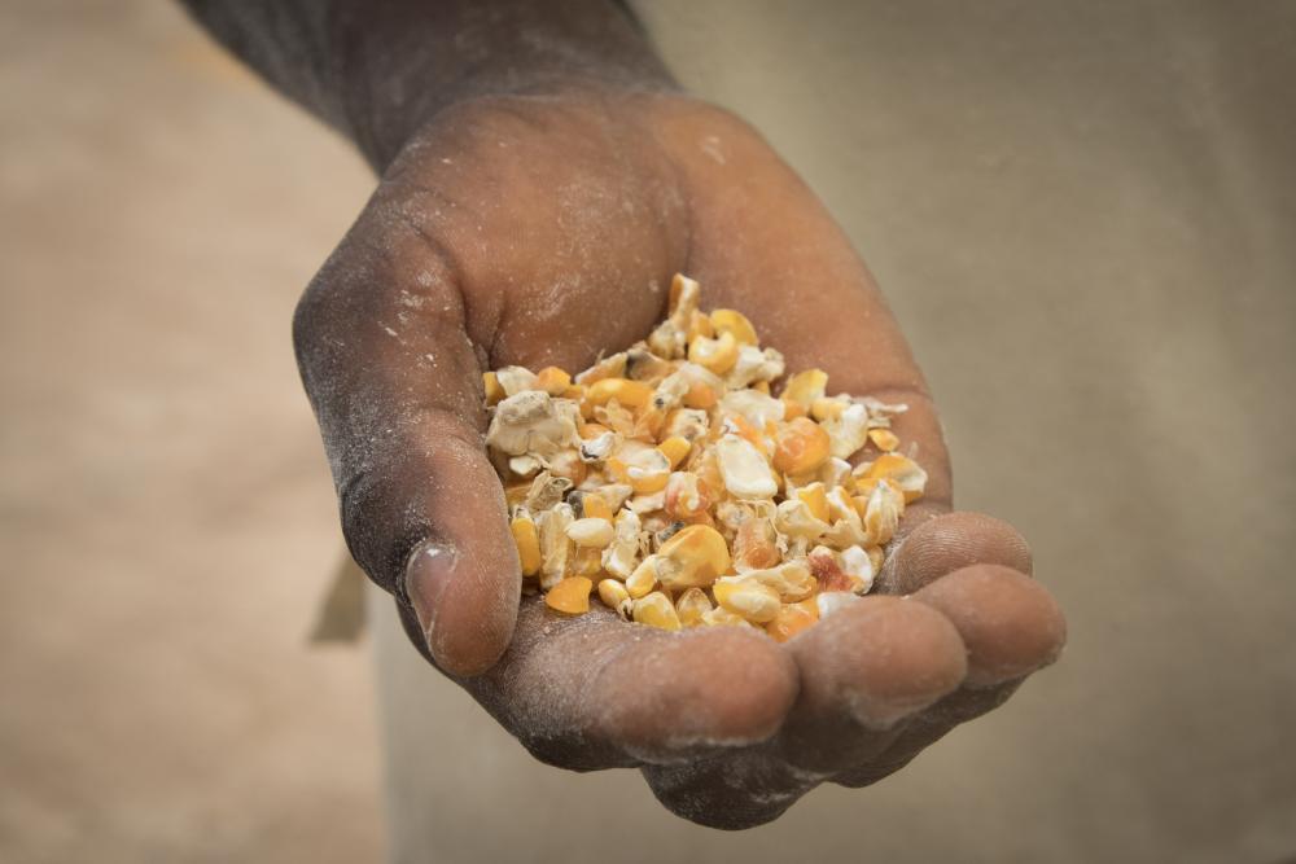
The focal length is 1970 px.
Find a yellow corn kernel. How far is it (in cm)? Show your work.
Location: (692, 557)
Edges: (656, 574), (723, 542)
Apparent span = √((723 − 656)² + (574 − 542)²) = 74 px
Actual span ≈ 1.1 cm
Depth = focal length × actual span ÷ apparent span = 1970 × 1.1 ÷ 74 = 29.3 cm
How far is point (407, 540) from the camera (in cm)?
26.8
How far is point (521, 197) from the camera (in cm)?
32.1
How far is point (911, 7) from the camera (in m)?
0.372
